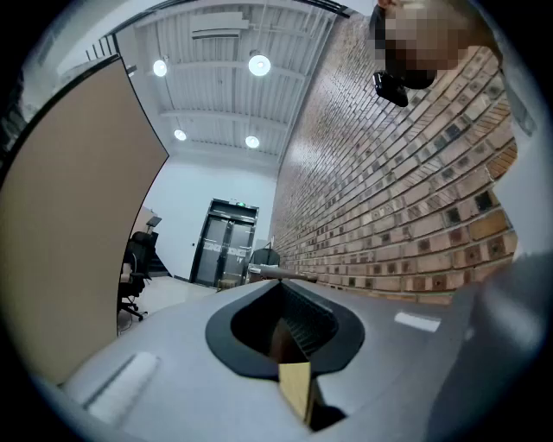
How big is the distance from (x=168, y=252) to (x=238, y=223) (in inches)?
100.59

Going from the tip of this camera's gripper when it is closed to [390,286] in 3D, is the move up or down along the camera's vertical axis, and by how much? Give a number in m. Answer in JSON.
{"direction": "down", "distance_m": 0.202}

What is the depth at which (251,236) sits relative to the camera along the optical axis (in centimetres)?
437.5

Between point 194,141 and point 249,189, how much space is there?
3454mm

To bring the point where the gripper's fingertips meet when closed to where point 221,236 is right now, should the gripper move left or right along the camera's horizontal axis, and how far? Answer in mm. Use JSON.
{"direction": "left", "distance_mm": 1880}

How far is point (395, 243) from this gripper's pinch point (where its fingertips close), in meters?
0.531

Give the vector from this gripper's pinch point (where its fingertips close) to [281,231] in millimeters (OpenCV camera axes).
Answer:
(68, 201, 2416)

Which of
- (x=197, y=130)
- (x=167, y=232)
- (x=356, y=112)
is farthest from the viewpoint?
(x=197, y=130)

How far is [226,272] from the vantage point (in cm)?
384.9

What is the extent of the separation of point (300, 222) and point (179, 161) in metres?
5.697

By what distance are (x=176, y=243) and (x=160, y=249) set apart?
0.636 m

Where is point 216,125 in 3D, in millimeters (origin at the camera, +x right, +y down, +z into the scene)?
(-2285, -3509, 4014)

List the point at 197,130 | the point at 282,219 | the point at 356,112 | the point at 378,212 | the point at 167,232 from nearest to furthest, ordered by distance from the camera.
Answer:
the point at 378,212 → the point at 356,112 → the point at 282,219 → the point at 167,232 → the point at 197,130

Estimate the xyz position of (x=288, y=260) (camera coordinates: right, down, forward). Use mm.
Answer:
(146, 564, 1716)

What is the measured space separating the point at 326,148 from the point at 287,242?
1.368 m

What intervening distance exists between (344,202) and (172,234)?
16.130 feet

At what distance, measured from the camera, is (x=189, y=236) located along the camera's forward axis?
3801 mm

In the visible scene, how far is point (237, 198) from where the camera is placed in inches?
179.58

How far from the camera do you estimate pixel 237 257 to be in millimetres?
4076

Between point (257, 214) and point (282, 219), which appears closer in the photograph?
point (282, 219)

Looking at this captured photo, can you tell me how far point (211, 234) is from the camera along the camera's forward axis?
13.413ft

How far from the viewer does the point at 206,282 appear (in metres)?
3.608

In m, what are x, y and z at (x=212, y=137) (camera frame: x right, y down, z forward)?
(-2.698, -3.368, 4.553)

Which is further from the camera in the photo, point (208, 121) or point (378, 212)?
point (208, 121)

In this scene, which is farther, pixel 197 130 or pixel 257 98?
pixel 197 130

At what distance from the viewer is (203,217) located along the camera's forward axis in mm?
4103

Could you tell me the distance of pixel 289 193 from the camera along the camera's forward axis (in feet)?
8.241
